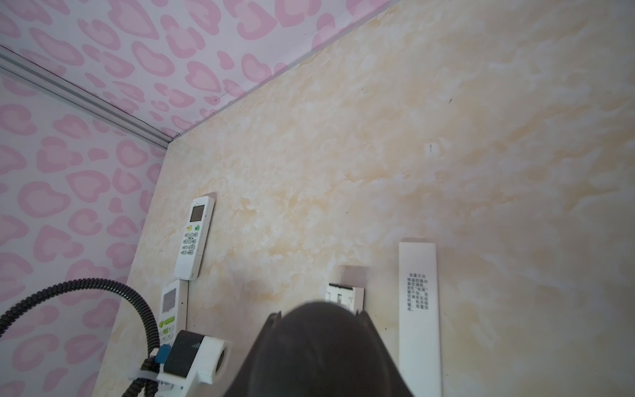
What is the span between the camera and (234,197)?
368 millimetres

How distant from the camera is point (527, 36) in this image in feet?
0.636

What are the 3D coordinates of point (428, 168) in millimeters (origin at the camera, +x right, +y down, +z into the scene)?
(105, -26, 207)

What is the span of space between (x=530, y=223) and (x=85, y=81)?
79.8 cm

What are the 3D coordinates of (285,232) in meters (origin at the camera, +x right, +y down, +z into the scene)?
(-0.038, 0.039, 0.282)

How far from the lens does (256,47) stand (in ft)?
1.329

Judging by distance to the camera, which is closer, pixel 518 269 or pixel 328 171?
pixel 518 269

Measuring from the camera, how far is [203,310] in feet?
1.066

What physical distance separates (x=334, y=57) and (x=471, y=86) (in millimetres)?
197

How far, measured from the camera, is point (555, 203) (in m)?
0.152

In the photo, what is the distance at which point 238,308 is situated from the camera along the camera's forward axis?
11.31 inches

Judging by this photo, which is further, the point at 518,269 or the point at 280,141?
the point at 280,141

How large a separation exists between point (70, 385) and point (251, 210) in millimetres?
568

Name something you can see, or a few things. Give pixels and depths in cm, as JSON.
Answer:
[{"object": "white screen-faced remote", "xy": [194, 237], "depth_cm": 36.8}]

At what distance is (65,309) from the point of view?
0.479 m

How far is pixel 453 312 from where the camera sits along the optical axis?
0.166 metres

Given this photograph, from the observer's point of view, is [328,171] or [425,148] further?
[328,171]

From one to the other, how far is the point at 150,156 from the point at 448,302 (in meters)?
0.780
